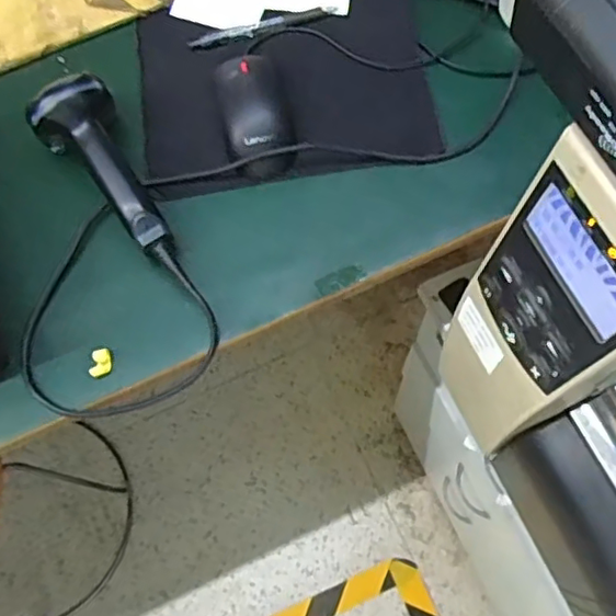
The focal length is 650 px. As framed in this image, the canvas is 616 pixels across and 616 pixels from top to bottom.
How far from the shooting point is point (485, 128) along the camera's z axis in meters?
0.559

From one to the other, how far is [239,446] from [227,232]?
0.759m

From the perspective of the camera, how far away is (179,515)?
1177mm

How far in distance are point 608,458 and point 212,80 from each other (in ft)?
1.463

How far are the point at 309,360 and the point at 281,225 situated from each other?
75.4cm

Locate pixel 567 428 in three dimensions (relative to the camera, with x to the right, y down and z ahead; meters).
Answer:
(0.175, 0.081, 0.442)

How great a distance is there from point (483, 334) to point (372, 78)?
0.919 ft

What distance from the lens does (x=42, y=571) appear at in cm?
114.3

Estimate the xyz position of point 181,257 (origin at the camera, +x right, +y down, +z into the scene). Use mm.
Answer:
(-101, -41, 521)

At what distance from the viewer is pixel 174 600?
1.130 m

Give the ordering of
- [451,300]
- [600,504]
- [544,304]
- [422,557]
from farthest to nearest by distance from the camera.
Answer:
[422,557] > [451,300] > [600,504] > [544,304]

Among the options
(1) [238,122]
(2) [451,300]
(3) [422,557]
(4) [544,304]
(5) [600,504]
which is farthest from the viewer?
(3) [422,557]

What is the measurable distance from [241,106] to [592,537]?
1.421 feet

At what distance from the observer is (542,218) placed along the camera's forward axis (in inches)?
12.64

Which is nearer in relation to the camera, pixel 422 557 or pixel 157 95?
pixel 157 95

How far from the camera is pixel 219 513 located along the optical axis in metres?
1.176

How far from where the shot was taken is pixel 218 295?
1.698ft

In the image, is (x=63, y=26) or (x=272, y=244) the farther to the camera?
(x=63, y=26)

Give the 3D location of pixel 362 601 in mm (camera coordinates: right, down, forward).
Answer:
(93, 502, 1119)

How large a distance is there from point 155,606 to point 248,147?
90.0 cm

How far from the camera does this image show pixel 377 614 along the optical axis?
111.1 centimetres

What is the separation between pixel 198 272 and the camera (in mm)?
519
